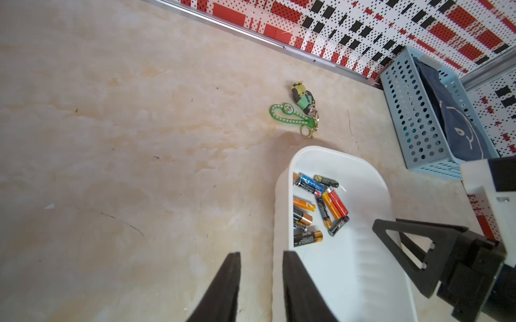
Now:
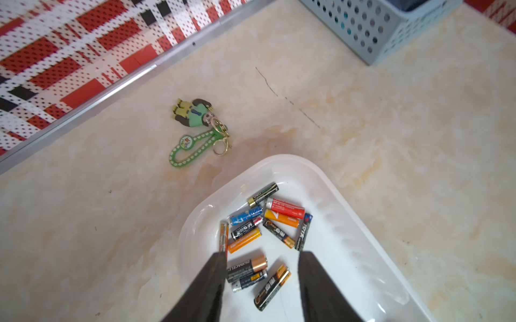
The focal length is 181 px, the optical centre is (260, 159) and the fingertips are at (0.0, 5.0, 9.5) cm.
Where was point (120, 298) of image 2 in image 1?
[182, 161]
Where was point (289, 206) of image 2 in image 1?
[340, 203]
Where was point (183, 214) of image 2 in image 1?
[262, 148]
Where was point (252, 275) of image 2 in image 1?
[297, 221]
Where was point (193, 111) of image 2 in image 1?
[306, 96]
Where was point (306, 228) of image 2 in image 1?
[343, 223]
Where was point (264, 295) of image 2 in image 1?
[299, 238]
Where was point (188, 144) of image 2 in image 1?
[289, 111]
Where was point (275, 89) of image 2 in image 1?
[352, 131]
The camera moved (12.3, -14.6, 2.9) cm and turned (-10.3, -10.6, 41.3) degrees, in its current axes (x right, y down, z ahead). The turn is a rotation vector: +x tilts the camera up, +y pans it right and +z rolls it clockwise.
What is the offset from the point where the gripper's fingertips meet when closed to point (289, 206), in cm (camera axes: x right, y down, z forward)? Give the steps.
Same point in image 1: (340, 203)
Lens distortion: small
Corrected for the turn = (340, 203) rotated by (10.3, 10.6, -41.3) degrees = (381, 92)
Shift in y = 92 - 206 = -114 px
Pixels from centre = 92 - 159 = -67 px
Depth = (focal length * move down - pixels from centre * move ahead) / shift = (181 * (-14.6) - (-67) * 2.9) / (-114) = (-2642.6 - (-194.3)) / (-114) = -2448.3 / (-114) = 21.5 cm
Right of the camera ~ 3.4 cm
Down from the camera ~ 5.3 cm
From the fingertips = (right, down, depth) - fingertips = (3.4, 5.3, 21.5) - (0.0, 5.0, 9.5) = (3.4, 0.3, 12.0) cm
Is that point where the fingertips would close? no
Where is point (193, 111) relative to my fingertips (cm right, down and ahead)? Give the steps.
Same point in image 1: (306, 96)
Lens distortion: small
Corrected for the turn = (306, 96) rotated by (10.3, 10.6, -41.3) degrees = (272, 26)
Shift in y = 26 - 111 = -85 px
Pixels from centre = 26 - 159 = -133 px
Depth = (focal length * move down - pixels from centre * move ahead) / shift = (181 * (-14.6) - (-133) * 2.9) / (-85) = (-2642.6 - (-385.7)) / (-85) = -2256.9 / (-85) = 26.6 cm
Right of the camera ~ -9.8 cm
Down from the camera ~ -6.5 cm
From the fingertips = (right, down, depth) - fingertips = (-9.8, -6.5, 26.6) - (0.0, 5.0, 9.5) = (-9.8, -11.5, 17.1) cm
Is that point where the fingertips would close? no
